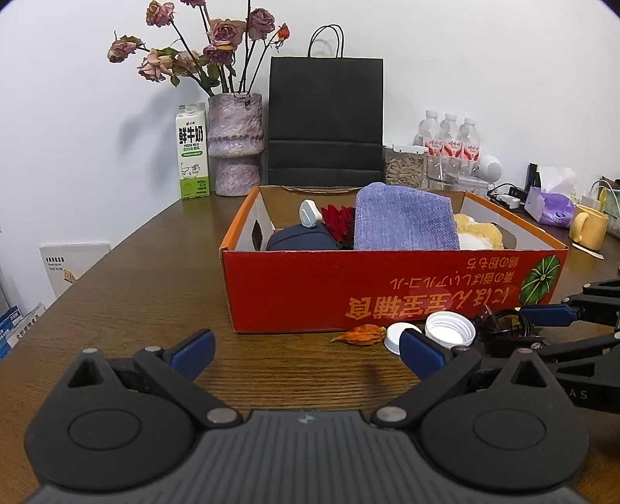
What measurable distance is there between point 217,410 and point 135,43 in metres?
0.705

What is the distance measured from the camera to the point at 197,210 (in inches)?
21.46

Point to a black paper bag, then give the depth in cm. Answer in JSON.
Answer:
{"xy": [326, 120], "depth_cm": 57.2}

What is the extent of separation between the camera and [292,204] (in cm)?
39.7

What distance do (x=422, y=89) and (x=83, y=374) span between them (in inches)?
32.51

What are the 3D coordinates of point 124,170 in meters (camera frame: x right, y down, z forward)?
(-0.539, -0.263, 0.701)

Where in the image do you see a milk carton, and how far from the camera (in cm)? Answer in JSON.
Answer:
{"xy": [192, 151], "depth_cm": 60.2}

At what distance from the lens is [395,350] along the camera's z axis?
0.194 metres

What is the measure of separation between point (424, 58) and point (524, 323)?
721mm

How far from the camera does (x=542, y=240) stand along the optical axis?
238 millimetres

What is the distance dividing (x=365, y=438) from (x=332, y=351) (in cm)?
15.4

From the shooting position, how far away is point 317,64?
52.3 centimetres

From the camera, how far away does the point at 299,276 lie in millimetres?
191

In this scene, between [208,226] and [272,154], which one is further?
[272,154]

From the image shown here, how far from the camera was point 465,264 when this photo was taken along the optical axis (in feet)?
0.638

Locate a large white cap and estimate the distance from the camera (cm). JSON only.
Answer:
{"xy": [450, 330], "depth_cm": 19.5}

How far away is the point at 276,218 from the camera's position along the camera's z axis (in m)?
0.404

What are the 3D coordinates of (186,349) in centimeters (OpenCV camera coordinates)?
(-5.2, 3.9, 11.3)

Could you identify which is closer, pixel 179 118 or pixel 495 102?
pixel 179 118

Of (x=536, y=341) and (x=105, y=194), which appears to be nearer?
(x=536, y=341)

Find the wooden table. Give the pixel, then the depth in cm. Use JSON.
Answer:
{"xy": [136, 279], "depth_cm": 29.2}
